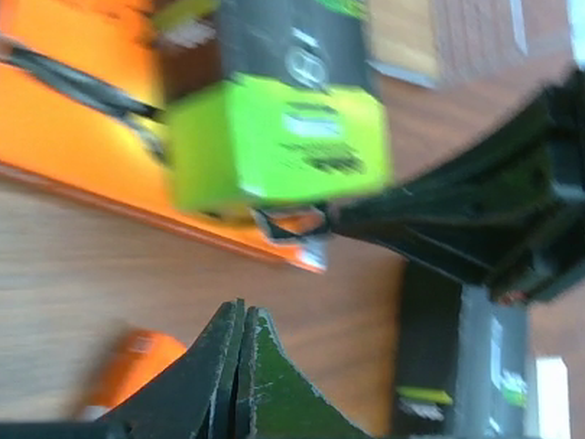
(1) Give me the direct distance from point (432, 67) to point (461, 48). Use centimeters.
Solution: 7.5 cm
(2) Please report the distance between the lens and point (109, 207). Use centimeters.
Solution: 25.0 cm
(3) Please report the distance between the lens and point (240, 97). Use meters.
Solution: 0.225 m
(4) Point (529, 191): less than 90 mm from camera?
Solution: no
